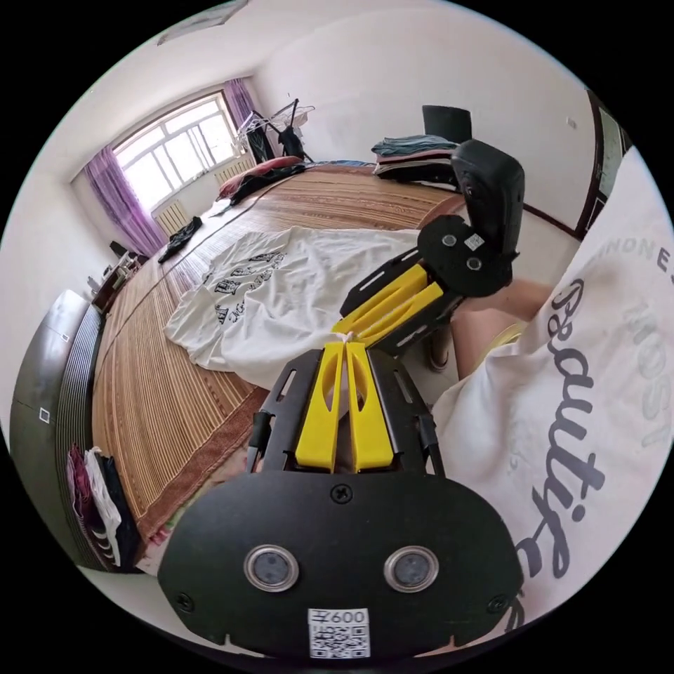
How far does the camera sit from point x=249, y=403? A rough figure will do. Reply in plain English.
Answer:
Looking through the camera, point x=249, y=403 is about 22 in away.
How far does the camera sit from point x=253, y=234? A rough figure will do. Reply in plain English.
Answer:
Looking through the camera, point x=253, y=234 is about 45 in away.
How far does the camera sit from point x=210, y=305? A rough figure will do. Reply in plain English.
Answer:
Looking through the camera, point x=210, y=305 is about 33 in away.
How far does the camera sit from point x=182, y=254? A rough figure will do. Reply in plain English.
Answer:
Looking through the camera, point x=182, y=254 is about 55 in away.
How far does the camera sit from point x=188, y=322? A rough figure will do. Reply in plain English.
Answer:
Looking through the camera, point x=188, y=322 is about 33 in away.
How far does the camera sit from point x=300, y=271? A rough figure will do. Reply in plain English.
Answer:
Looking through the camera, point x=300, y=271 is about 32 in away.
